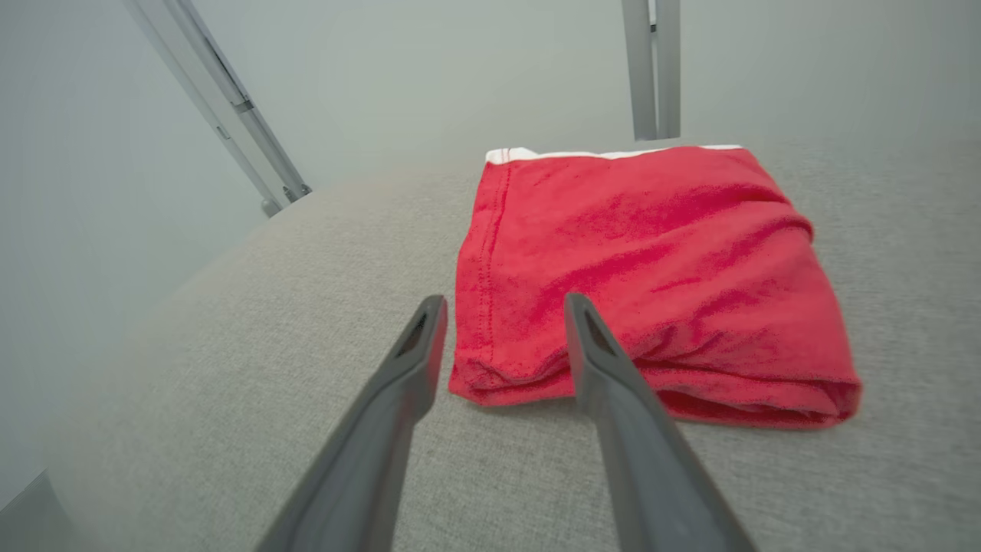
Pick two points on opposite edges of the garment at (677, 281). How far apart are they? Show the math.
True span ≈ 16.0 cm
Endpoints: (458, 266), (832, 292)
Span in the image = √((832 − 458)² + (292 − 266)²) = 375 px
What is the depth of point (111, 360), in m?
0.39
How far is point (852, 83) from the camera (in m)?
0.49
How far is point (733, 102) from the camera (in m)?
0.57
